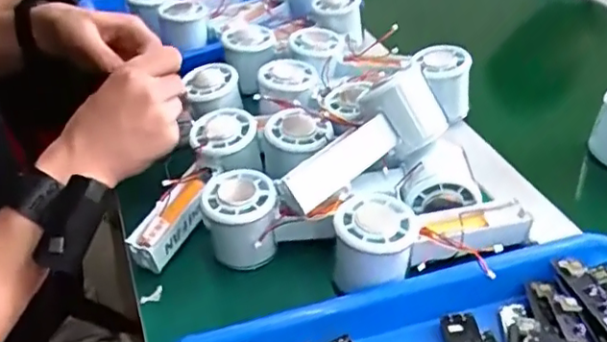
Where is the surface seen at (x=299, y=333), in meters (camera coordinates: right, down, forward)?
(-0.003, 0.107, 0.402)

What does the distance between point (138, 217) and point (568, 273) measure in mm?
320

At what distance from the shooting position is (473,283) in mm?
423

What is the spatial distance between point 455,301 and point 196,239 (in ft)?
0.692

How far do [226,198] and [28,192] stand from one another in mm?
156

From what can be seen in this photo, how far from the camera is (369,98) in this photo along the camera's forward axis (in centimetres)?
48.1

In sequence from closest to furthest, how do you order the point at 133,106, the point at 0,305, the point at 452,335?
1. the point at 452,335
2. the point at 0,305
3. the point at 133,106

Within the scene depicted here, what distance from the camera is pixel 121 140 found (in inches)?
19.61

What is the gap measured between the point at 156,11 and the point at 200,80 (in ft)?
0.677

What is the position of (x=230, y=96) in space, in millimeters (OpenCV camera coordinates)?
(-72, -74, 609)

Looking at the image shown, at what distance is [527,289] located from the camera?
0.427 metres

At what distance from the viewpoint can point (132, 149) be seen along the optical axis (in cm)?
50.2

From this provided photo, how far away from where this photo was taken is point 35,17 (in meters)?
0.669

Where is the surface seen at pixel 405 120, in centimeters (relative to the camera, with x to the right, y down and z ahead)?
(8.2, -4.0, 48.6)

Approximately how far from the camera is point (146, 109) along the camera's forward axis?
0.512 meters

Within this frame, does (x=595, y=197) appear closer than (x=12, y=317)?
No

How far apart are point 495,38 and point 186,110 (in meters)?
1.187

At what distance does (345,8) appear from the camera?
72.3 centimetres

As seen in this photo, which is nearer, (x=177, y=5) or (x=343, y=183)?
(x=343, y=183)

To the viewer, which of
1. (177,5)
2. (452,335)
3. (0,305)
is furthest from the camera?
(177,5)

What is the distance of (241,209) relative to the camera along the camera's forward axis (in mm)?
438

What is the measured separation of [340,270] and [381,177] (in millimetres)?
92

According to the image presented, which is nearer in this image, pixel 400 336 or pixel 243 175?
pixel 400 336
